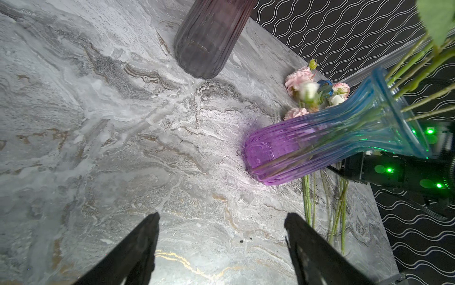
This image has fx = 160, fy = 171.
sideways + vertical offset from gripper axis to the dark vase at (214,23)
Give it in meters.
left 0.015 m / up 0.120 m
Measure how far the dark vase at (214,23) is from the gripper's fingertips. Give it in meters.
0.250 m
